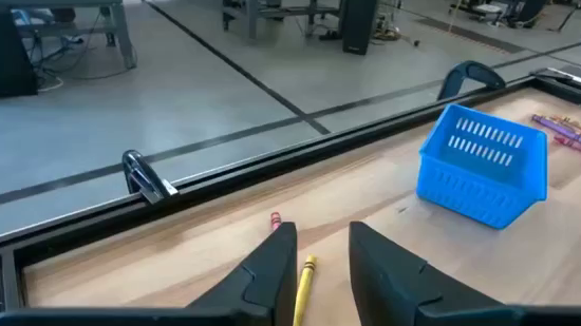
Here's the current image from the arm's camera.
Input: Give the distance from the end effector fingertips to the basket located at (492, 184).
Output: The basket located at (492, 184) is 26.2 centimeters away.
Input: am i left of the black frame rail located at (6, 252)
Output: no
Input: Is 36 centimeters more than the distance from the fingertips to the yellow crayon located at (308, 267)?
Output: yes
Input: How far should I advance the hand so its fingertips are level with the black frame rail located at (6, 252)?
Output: Estimated 12.0 centimeters.
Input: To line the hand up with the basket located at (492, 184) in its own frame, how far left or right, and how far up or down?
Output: Move the gripper 17.0 centimeters right and 5.3 centimeters down.
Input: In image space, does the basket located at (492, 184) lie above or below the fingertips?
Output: The basket located at (492, 184) appears above the fingertips in the photo.
